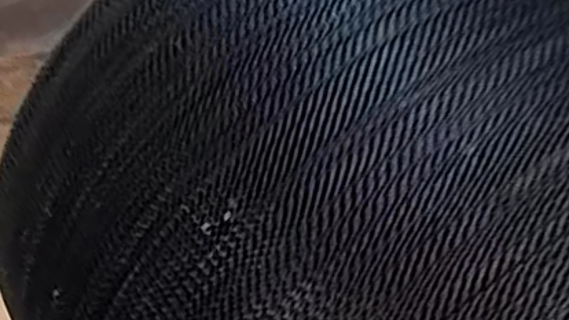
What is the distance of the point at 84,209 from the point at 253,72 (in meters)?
0.153

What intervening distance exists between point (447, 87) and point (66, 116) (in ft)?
0.903

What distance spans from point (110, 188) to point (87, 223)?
0.102 feet

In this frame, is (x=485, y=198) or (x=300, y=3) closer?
(x=485, y=198)

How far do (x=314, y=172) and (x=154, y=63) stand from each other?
0.160 metres

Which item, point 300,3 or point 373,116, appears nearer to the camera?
point 373,116

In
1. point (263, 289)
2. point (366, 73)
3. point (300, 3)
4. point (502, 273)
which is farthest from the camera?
point (300, 3)

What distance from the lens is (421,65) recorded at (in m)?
0.486

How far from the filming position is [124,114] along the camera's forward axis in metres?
0.558

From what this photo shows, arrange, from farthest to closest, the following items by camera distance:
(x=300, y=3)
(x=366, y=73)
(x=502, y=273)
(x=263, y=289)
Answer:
(x=300, y=3)
(x=366, y=73)
(x=263, y=289)
(x=502, y=273)

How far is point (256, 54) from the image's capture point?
0.525 m

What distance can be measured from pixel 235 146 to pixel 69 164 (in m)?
0.149

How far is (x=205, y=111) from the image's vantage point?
0.517 meters

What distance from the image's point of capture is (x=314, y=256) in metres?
0.438

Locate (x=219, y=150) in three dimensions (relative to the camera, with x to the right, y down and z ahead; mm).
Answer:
(-39, -6, 496)

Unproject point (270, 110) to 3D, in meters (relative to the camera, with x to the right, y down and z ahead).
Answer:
(-0.009, -0.029, 0.496)

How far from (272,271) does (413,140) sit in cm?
10.0

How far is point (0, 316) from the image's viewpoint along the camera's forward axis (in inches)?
46.06

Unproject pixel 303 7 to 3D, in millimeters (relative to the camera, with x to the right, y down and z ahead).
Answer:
(11, -96, 540)

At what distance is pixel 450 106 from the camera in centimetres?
46.1

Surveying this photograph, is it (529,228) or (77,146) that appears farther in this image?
(77,146)

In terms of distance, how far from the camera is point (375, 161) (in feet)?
1.476

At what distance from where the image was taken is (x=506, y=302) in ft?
1.290
